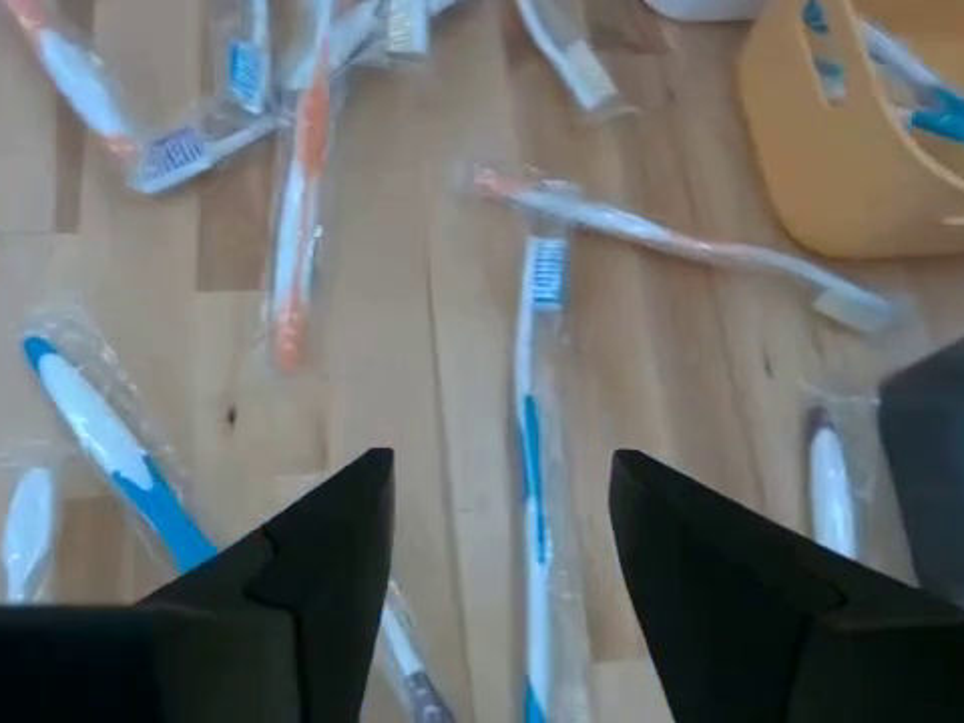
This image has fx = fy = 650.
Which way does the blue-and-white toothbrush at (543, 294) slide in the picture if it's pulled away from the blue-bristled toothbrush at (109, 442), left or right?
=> Right.
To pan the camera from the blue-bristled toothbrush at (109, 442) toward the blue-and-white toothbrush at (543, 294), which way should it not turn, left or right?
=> Left.
